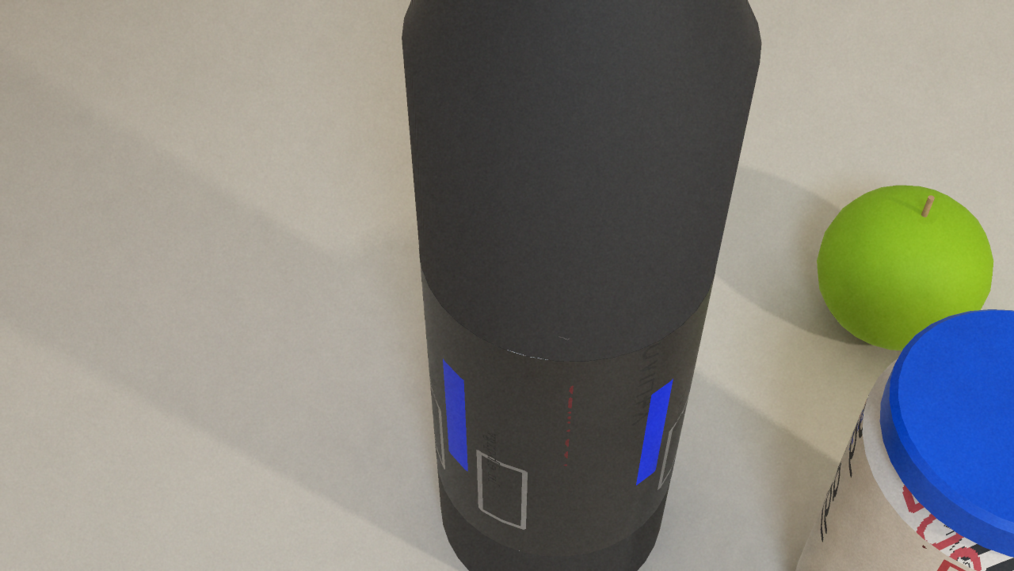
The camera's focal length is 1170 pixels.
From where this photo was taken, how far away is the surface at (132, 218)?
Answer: ~22.2 inches
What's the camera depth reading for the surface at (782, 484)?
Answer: ~18.6 inches
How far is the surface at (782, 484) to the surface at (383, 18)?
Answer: ~13.8 inches
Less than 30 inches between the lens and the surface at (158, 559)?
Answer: Yes
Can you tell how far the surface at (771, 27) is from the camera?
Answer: ~26.0 inches
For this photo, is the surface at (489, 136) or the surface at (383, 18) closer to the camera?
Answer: The surface at (489, 136)
